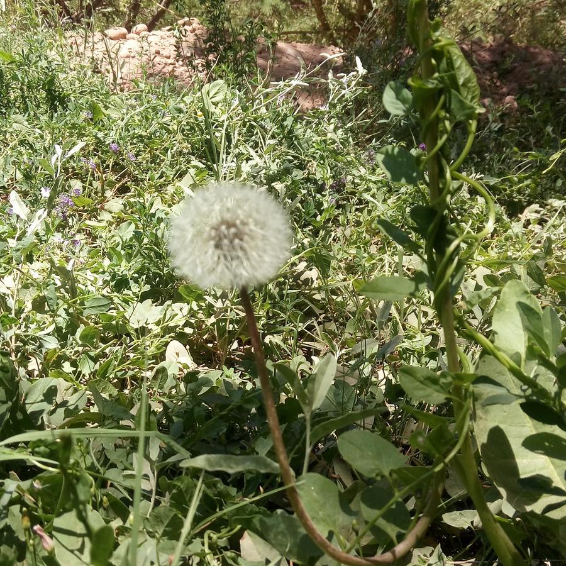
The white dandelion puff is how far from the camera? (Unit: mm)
347 mm
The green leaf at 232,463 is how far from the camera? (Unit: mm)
327 mm
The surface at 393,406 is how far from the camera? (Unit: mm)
508 mm
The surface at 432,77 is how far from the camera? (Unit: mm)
322 mm
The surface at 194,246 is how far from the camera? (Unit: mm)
352 mm
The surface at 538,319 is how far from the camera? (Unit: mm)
375 mm
